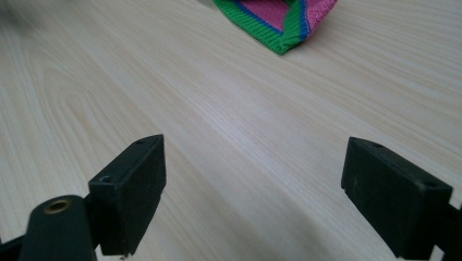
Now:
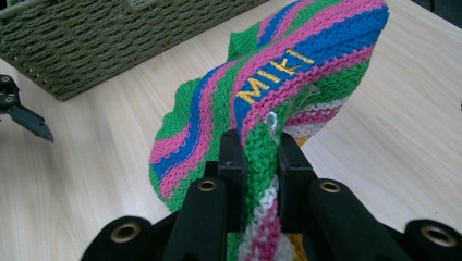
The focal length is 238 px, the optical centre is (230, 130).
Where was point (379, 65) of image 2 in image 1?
out of view
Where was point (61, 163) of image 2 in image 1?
[30, 18]
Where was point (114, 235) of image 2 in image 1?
on the gripper
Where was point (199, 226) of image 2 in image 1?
on the gripper
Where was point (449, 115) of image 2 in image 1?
out of view
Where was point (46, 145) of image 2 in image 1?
[10, 11]
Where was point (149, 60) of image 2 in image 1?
out of view
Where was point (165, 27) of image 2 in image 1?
out of view
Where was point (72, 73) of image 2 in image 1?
out of view
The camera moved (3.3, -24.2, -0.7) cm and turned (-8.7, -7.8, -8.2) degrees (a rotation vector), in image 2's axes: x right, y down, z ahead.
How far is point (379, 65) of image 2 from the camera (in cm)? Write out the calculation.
In image 1: out of view, so can't triangulate
Depth by eye ≈ 29.0 cm
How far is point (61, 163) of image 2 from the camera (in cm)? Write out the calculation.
In image 1: (30, 18)
Lens distortion: small
Corrected for the turn = (30, 18) rotated by (8.7, 7.8, 8.2) degrees = (84, -42)
Disparity in y = -42 − 163 = -205 px
Pixels from centre = -42 − 130 = -172 px
Depth = (focal length × move down − pixels from centre × move ahead) ÷ disparity = (238 × (-24.2) − (-172) × (-0.7)) ÷ (-205) = (-5759.6 − 120.4) ÷ (-205) = -5880 ÷ (-205) = 28.7 cm
